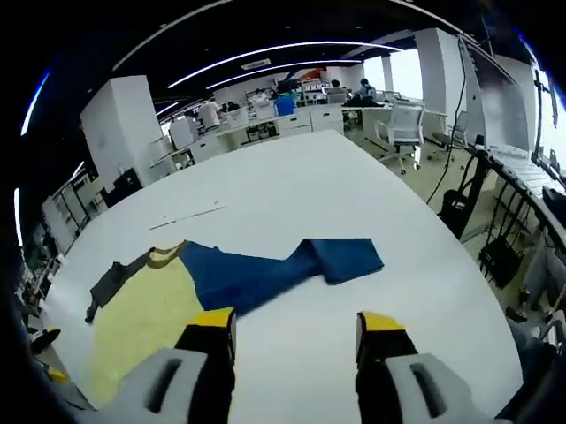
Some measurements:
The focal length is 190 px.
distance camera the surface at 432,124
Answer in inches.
It's roughly 86.1in from the lens.
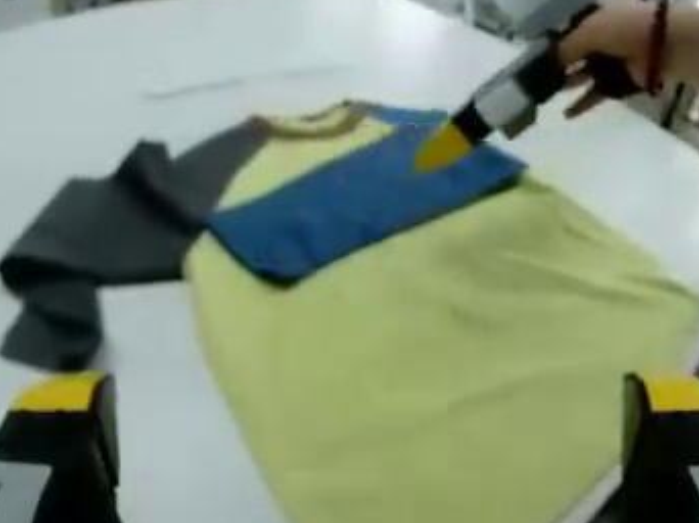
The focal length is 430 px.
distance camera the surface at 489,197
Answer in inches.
It's roughly 15.1in from the lens.
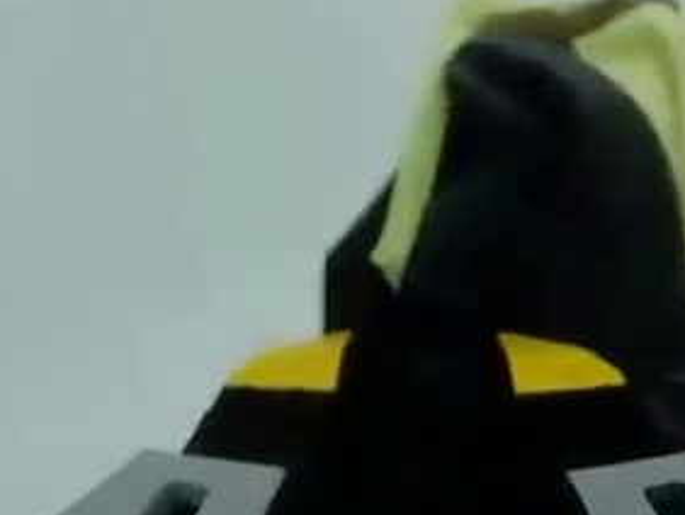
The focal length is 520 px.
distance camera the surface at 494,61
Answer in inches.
It's roughly 5.5in from the lens.
